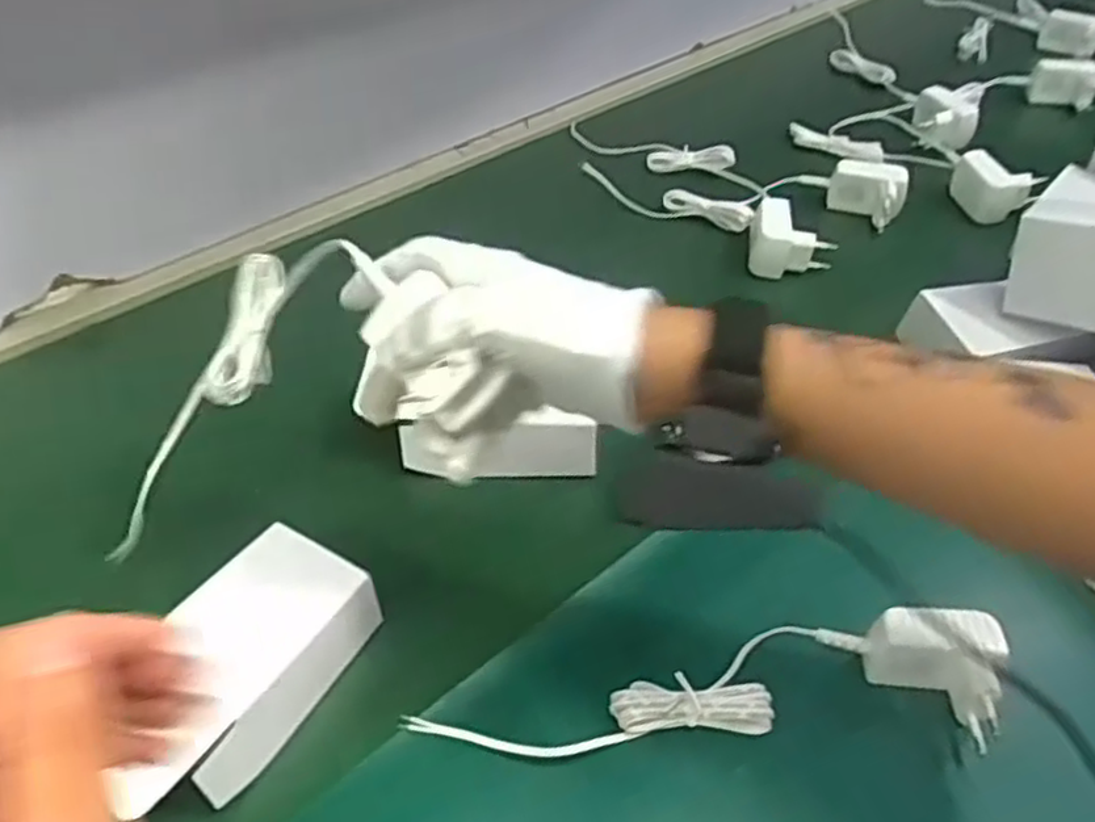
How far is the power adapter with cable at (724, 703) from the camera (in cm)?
41.7
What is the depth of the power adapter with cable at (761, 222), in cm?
72.1
